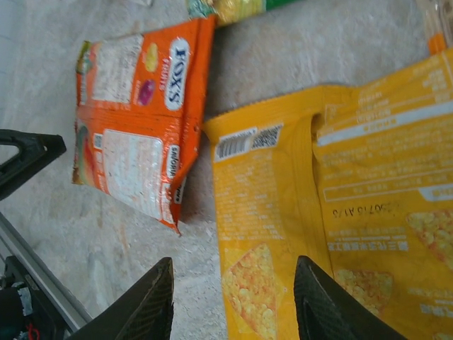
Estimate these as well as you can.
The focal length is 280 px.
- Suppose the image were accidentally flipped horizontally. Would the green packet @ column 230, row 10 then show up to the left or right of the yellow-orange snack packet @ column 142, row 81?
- left
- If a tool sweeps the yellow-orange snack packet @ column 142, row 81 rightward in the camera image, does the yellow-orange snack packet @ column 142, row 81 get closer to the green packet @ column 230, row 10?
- yes
